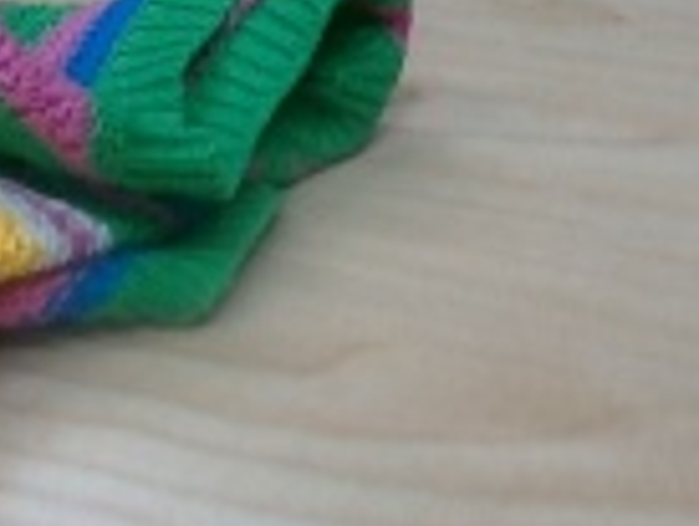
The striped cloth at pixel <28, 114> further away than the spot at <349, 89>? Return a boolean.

false

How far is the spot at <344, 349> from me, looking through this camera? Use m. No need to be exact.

0.22 metres

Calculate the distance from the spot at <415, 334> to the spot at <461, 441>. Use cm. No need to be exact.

3 centimetres

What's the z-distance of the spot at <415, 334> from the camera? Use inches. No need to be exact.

9 inches

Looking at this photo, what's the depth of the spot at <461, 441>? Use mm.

201 millimetres

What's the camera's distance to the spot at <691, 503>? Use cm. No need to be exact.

19 centimetres

